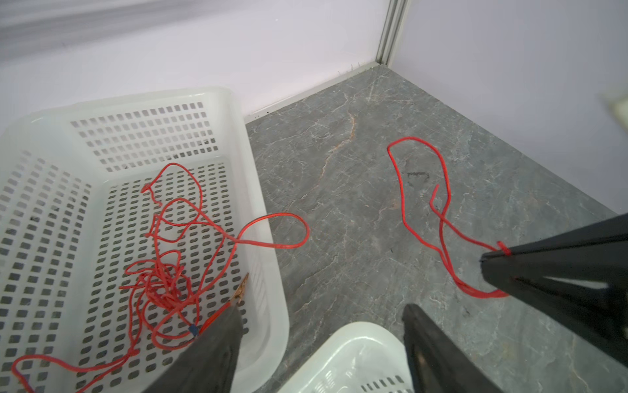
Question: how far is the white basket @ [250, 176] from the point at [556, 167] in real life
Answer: Approx. 61.7 centimeters

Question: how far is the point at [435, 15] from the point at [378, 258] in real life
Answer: Approx. 54.5 centimeters

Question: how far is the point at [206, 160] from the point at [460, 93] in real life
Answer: Approx. 59.4 centimeters

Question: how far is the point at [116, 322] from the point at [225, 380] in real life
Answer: Approx. 26.6 centimeters

